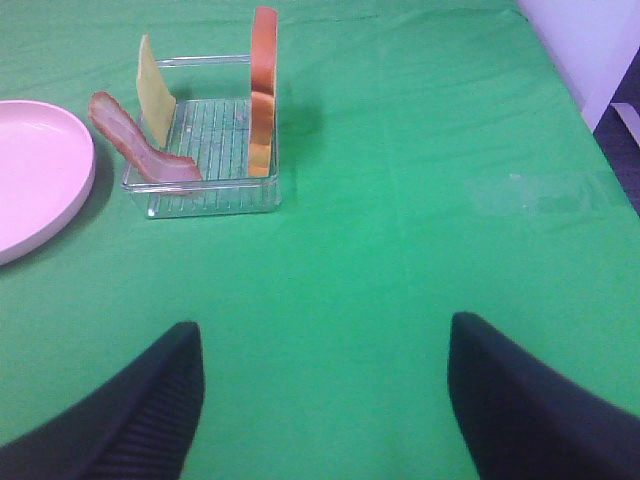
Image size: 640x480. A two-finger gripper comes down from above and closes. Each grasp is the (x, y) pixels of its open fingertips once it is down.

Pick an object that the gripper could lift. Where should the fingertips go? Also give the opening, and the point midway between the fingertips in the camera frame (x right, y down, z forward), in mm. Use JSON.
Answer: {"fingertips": [[122, 86], [173, 85]], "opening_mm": 49, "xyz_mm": [-172, -136, 503]}

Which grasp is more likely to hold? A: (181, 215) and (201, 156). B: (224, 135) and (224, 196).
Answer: A

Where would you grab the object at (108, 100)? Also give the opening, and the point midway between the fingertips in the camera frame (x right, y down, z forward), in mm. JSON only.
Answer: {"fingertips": [[198, 216], [200, 151]], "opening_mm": 84, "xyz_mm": [-113, -37, 470]}

